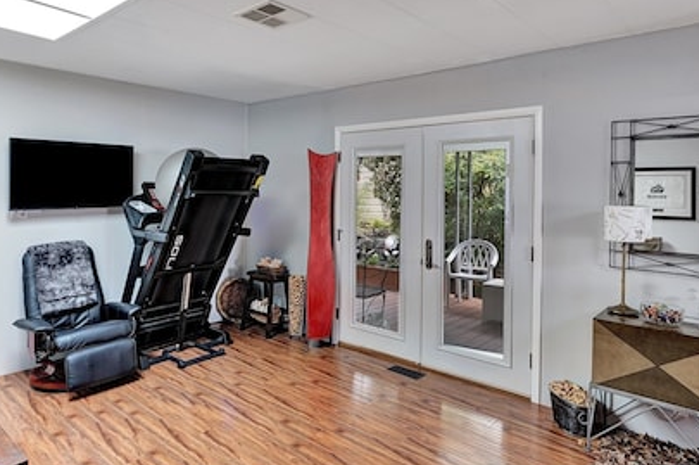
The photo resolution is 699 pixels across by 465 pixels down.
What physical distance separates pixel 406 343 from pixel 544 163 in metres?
1.95

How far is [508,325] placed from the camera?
12.4 feet

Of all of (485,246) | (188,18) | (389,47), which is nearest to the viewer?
(188,18)

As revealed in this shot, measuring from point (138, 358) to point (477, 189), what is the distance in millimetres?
3109

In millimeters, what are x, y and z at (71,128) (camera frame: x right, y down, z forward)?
(-2423, -908, 4120)

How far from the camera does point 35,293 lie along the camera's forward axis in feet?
12.3

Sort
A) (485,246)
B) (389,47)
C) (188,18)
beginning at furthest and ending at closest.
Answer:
(485,246), (389,47), (188,18)

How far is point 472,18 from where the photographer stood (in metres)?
2.73

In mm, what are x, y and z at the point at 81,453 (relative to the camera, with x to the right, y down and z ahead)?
(-1522, 1242, 2850)

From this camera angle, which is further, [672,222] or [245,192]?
[245,192]

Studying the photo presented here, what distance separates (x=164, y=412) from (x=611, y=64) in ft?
12.3

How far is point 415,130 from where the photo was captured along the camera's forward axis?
13.9 feet

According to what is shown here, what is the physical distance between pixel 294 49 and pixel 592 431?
3.14 metres

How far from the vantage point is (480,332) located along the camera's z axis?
3972 millimetres

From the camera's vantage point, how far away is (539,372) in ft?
11.9

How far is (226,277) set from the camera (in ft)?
18.3

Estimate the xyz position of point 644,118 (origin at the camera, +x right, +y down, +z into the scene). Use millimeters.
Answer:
(1839, -720, 3059)

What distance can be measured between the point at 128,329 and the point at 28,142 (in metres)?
1.69

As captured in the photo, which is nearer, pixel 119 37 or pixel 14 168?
pixel 119 37

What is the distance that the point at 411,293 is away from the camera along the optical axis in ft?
14.3

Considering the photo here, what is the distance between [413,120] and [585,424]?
2.55 metres

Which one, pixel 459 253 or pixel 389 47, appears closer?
pixel 389 47

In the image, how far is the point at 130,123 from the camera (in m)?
4.53
